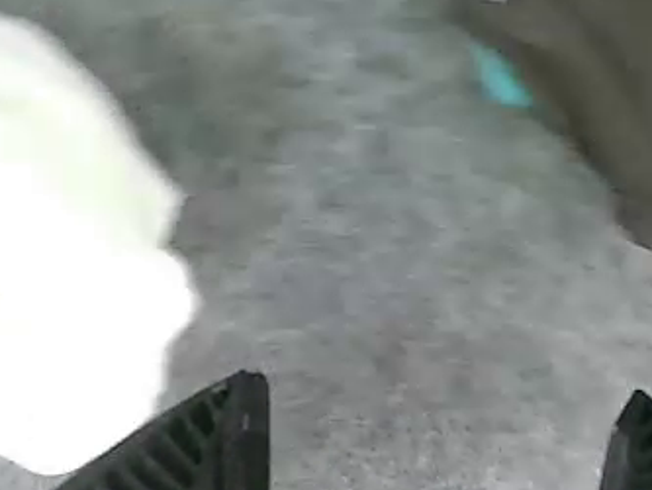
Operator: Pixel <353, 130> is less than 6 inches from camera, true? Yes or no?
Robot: no
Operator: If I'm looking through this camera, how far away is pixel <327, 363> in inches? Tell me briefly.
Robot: 9.5 inches or so.
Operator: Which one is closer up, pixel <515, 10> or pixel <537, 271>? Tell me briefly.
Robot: That's pixel <515, 10>.
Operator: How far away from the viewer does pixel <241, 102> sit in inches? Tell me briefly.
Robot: Roughly 8.7 inches from the viewpoint.
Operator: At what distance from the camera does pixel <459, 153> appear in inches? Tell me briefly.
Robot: I'd estimate 8.8 inches.
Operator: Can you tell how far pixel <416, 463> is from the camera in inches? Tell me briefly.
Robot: The depth is 9.9 inches.
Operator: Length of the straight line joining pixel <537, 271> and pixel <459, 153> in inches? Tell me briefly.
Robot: Around 1.5 inches, point to point.
